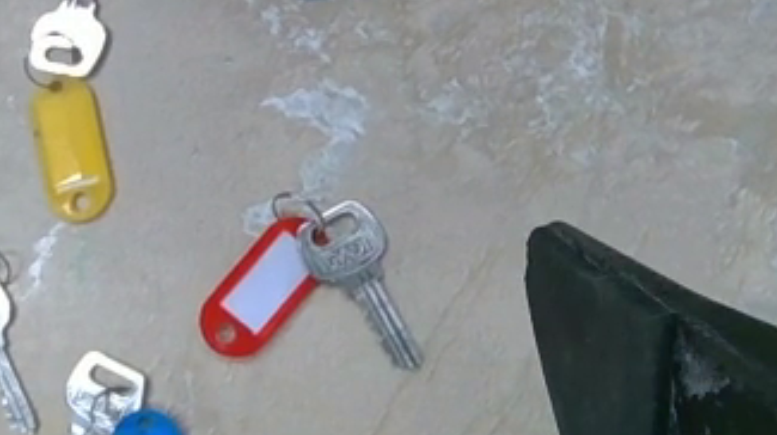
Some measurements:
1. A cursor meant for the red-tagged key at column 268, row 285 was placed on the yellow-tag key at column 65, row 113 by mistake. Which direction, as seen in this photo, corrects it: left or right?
right
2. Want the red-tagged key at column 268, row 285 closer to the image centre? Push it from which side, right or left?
left
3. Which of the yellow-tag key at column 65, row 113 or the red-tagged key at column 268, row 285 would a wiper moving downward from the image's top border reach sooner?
the yellow-tag key
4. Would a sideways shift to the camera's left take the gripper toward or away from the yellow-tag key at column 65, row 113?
toward
